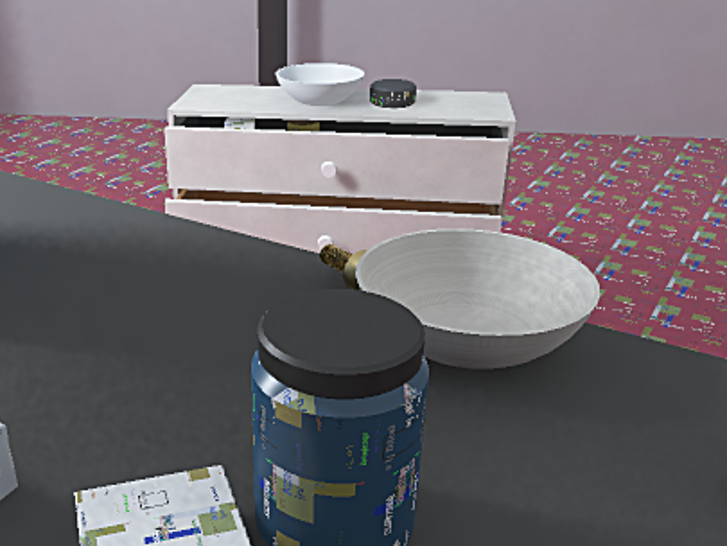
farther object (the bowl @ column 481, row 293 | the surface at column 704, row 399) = The bowl @ column 481, row 293.
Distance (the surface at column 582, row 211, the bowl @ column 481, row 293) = 235.0 cm.
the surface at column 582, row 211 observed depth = 284.7 cm.
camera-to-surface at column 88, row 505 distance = 35.3 cm.
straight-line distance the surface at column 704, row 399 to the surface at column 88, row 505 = 35.5 cm.
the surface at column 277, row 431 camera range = 33.5 cm.
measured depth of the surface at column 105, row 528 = 34.1 cm.
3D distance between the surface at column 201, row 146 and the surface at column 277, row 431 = 117.5 cm.
